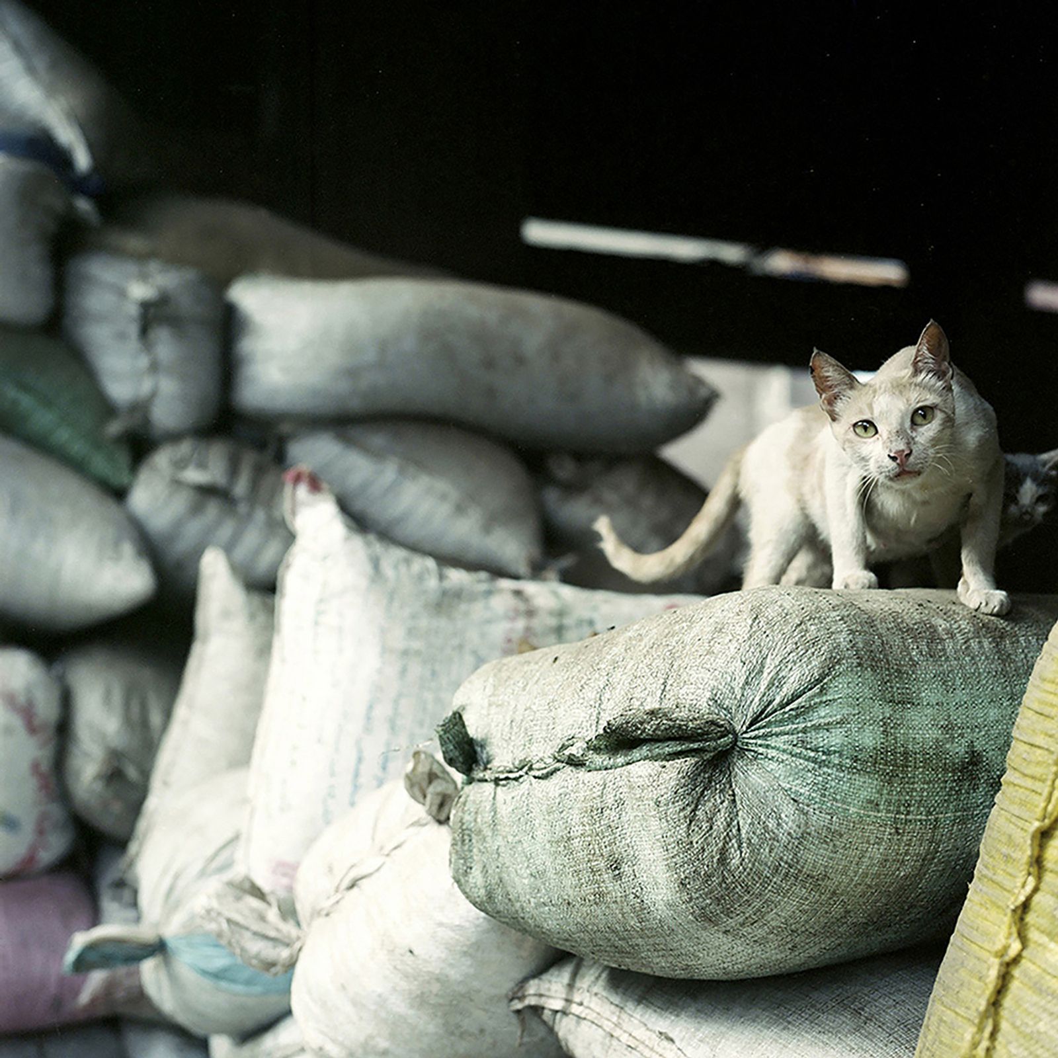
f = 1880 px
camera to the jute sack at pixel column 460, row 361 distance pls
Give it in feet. 9.6
